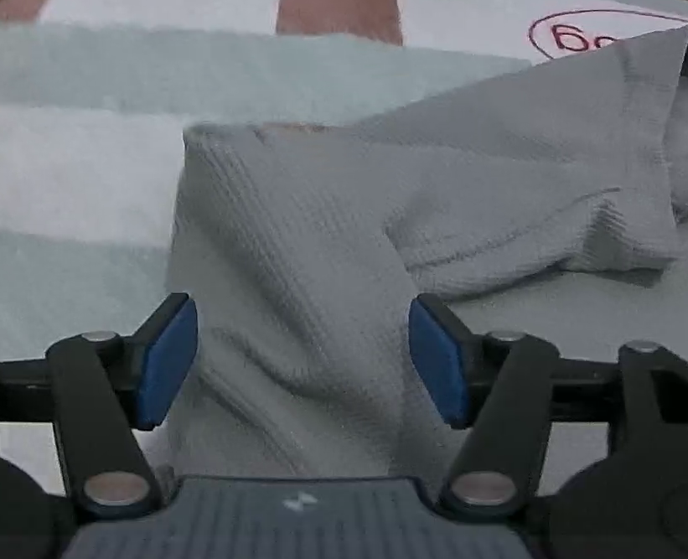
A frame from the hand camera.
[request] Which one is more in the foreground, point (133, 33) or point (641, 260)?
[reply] Point (641, 260).
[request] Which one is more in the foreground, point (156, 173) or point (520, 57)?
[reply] Point (156, 173).
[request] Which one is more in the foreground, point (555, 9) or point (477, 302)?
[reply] Point (477, 302).
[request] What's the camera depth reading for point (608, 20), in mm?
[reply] ~354 millimeters.
